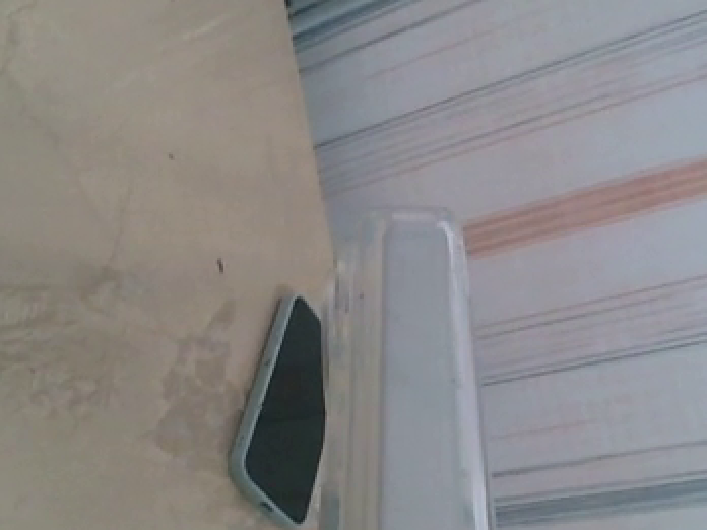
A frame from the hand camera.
From the camera's point of view, is point x=551, y=33 or the case at x=401, y=445 farther away?

Point x=551, y=33.

From the camera's point of view, is point x=464, y=494 or point x=429, y=193 farther away?

Point x=429, y=193.

From the camera's point of view, is point x=366, y=494 or point x=606, y=267 farther away?

Point x=606, y=267.

From the camera's point of view, is point x=494, y=380 or point x=135, y=376 farther away?

Point x=494, y=380.

